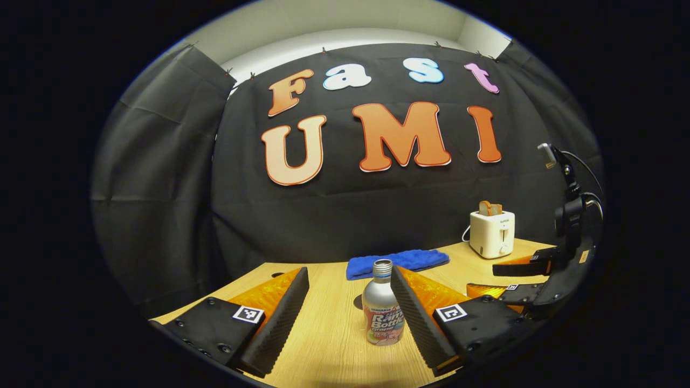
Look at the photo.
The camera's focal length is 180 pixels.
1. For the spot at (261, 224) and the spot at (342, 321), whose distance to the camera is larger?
The spot at (261, 224).
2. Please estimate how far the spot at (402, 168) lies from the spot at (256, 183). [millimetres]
About 532 millimetres.
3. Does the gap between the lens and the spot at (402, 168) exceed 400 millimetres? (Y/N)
Y.
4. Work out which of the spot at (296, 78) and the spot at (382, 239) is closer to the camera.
The spot at (382, 239).
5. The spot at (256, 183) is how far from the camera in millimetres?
About 597 millimetres.
